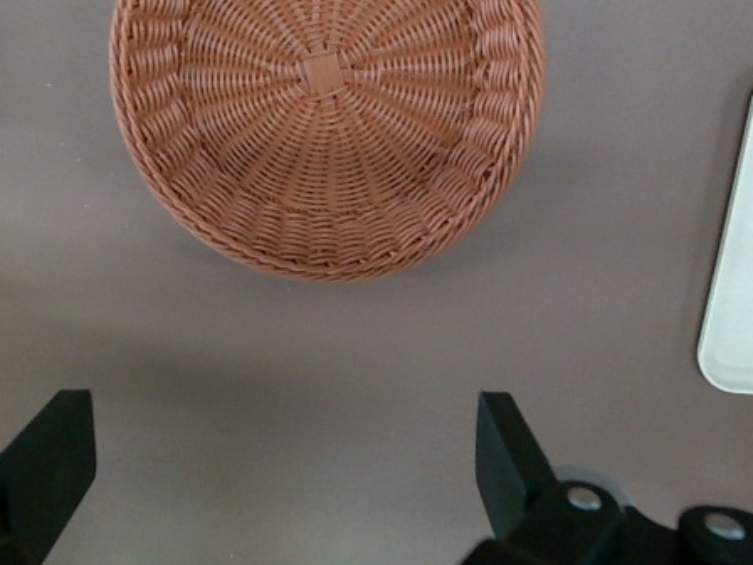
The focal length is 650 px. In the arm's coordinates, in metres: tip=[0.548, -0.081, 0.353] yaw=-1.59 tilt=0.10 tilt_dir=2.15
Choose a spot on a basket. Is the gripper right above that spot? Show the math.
Basket: at (326, 58)
Going straight down, the gripper lands at: (357, 161)
Error right in the picture ≈ -0.022 m
Error up in the picture ≈ 0.078 m
Picture right, in the arm's axes = (cos(yaw), sin(yaw)) = (cos(-1.59), sin(-1.59)) = (-0.019, -1.000)
Picture up, in the arm's axes = (-sin(yaw), cos(yaw)) = (1.000, -0.019)
Move = error right · picture right + error up · picture up = -0.022 · (-0.019, -1.000) + 0.078 · (1.000, -0.019) = (0.078, 0.021) m
Goal = tip + move = (0.548, -0.081) + (0.078, 0.021) = (0.626, -0.060) m
Length of the move = √(0.078² + 0.021²) = 0.081 m
Lined up (within 0.02 m)? 0.081 ≥ 0.02, so no
